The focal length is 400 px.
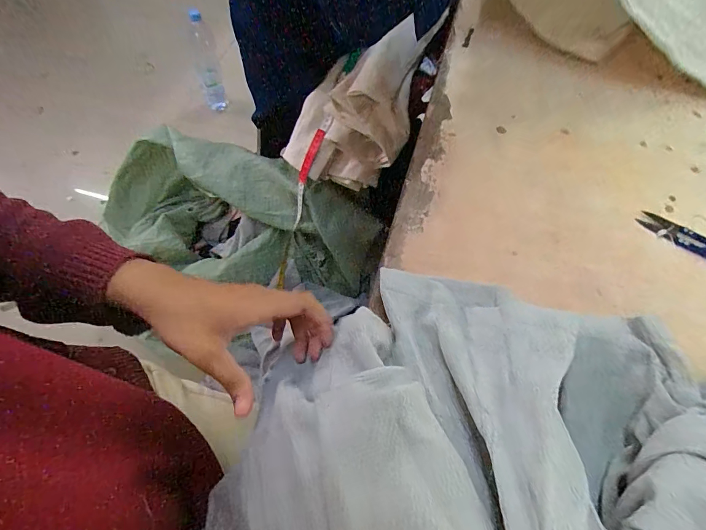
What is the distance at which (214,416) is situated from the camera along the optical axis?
0.447m

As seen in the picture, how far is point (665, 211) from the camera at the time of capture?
42.8 cm

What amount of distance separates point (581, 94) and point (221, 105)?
1.238 meters

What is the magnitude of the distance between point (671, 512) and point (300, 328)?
27.1 centimetres

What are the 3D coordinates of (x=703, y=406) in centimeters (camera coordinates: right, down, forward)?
(23.2, 9.4, 27.6)

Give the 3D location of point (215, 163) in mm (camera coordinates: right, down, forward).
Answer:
(-272, -200, 766)

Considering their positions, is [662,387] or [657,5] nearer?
[662,387]

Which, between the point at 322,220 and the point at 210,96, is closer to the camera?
the point at 322,220

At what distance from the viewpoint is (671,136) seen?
1.574ft

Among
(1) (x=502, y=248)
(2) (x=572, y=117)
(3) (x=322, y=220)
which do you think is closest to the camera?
(1) (x=502, y=248)

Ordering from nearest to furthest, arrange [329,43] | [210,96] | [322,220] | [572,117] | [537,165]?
1. [537,165]
2. [572,117]
3. [329,43]
4. [322,220]
5. [210,96]

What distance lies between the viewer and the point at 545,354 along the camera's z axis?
0.950ft

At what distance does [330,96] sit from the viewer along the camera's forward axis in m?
0.622

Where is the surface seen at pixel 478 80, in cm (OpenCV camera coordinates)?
(15.6, -23.4, 51.1)

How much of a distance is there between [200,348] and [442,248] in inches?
9.33

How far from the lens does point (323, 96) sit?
0.643 metres

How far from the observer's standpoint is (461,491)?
21.6 cm

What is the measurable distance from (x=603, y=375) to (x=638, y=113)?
0.361 metres

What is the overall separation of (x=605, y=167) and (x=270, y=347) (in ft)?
1.340

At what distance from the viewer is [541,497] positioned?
21.8 centimetres

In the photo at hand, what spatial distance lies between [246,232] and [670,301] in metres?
0.669

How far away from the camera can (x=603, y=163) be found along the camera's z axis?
0.455 metres
